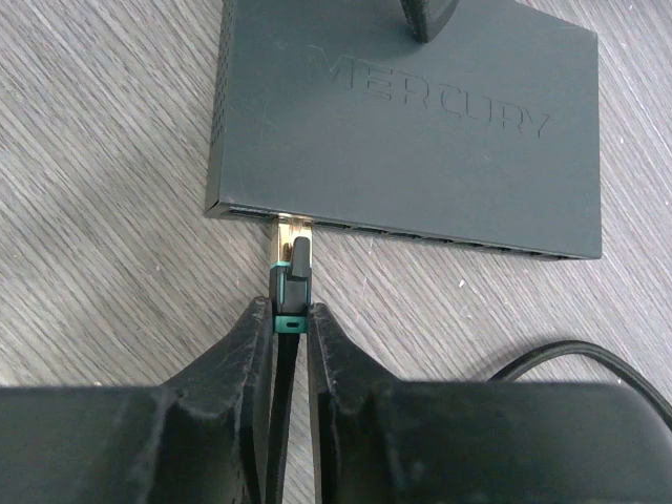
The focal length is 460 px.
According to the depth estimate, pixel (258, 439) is 4 inches from the camera.
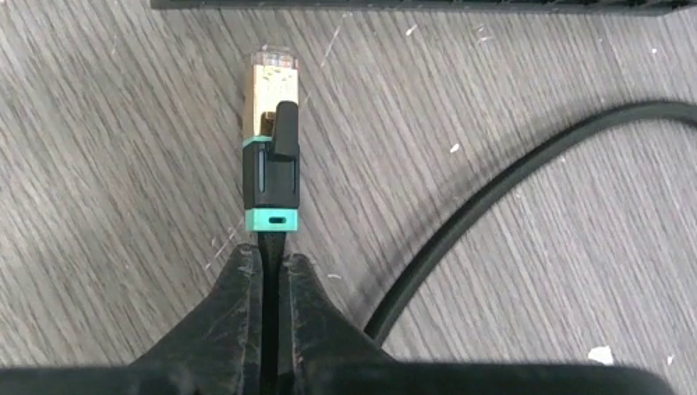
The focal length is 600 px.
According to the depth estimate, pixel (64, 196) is 5 inches from the camera.
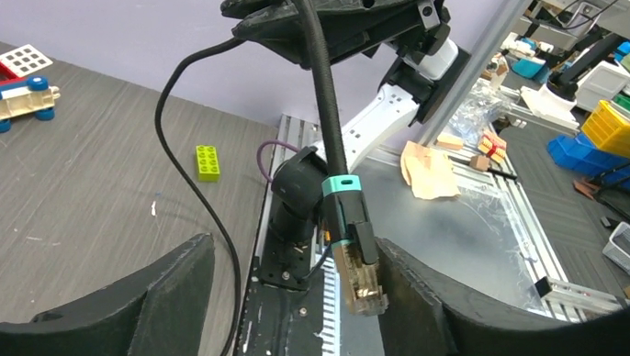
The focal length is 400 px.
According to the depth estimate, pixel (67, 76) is 27 inches from the camera.
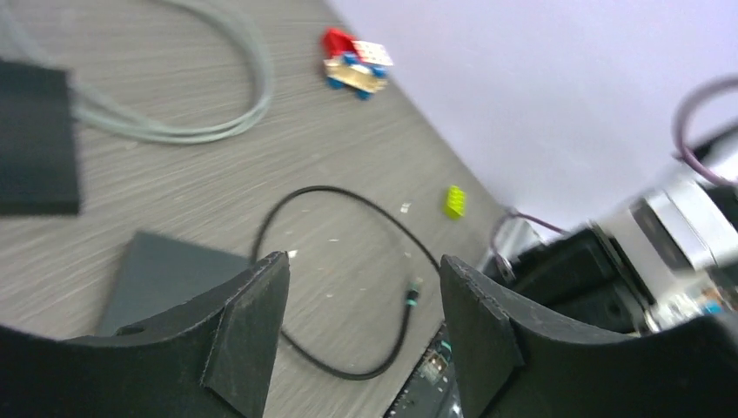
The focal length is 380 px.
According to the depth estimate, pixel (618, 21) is 24 inches from the camera.
